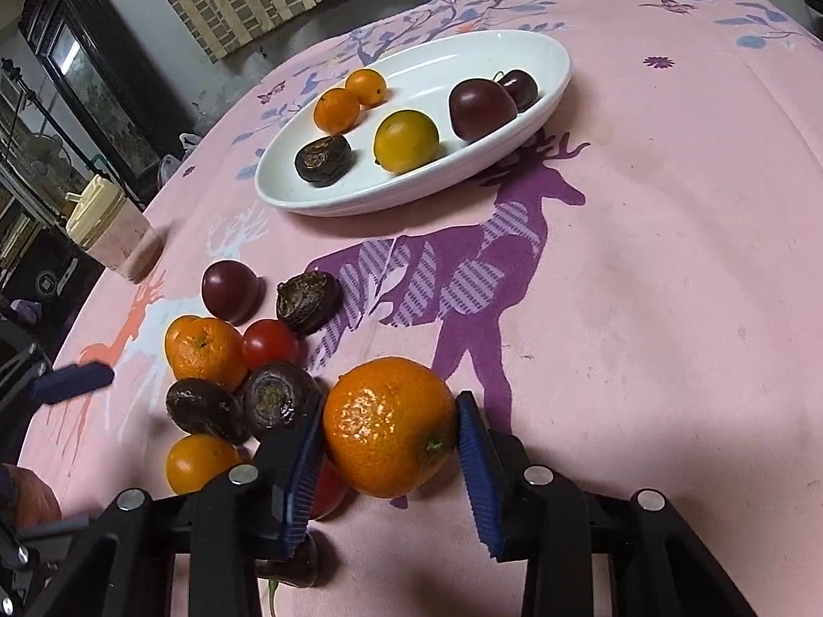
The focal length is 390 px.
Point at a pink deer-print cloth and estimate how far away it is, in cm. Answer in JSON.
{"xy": [674, 285], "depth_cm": 12.2}
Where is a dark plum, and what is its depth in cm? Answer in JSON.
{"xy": [230, 288], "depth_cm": 22.3}
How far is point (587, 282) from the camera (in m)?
0.143
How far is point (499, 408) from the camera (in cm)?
13.3
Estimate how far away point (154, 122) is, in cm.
129.5
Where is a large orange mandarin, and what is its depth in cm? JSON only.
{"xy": [389, 423], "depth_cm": 9.8}
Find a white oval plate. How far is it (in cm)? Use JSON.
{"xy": [542, 64], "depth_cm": 23.2}
